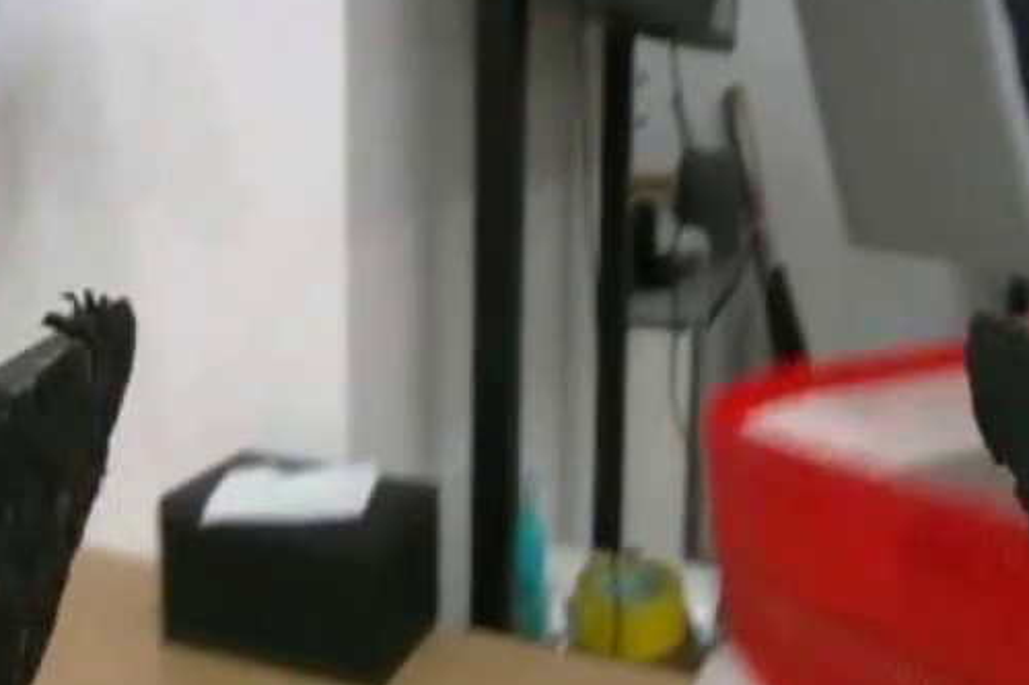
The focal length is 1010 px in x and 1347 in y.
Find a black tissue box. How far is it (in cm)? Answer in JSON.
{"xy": [328, 597], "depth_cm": 77.2}
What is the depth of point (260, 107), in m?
0.900
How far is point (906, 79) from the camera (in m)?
1.642
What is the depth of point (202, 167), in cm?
92.7
